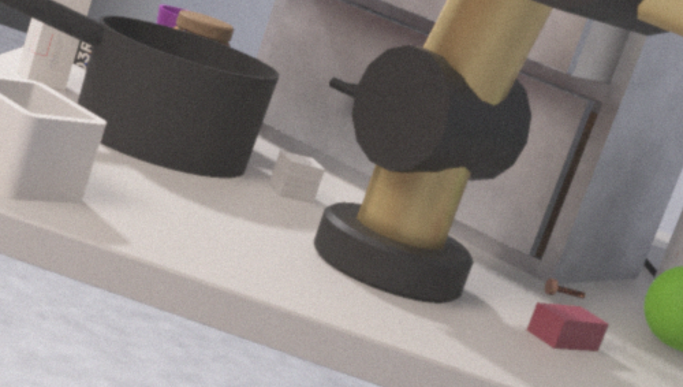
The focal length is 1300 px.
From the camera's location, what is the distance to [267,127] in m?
1.372

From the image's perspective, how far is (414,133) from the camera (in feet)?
3.134

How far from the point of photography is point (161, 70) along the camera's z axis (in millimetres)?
1089

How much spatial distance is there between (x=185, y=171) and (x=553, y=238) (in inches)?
13.15

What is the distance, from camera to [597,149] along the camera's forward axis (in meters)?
1.146

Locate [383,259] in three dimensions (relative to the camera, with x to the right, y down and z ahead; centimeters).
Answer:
(3.1, 4.9, 96.8)

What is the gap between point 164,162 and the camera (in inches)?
43.69

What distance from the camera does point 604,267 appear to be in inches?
49.14

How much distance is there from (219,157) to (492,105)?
0.272 meters

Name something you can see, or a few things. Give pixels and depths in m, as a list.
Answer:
- pot (144, 81): 1.094 m
- cube (297, 177): 1.151 m
- bin (22, 138): 0.877 m
- block (567, 327): 0.983 m

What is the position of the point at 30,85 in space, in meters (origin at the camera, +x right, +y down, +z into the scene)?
(-0.234, -0.081, 0.971)

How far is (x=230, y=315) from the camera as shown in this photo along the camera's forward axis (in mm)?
864

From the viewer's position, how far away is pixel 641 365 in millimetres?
1019
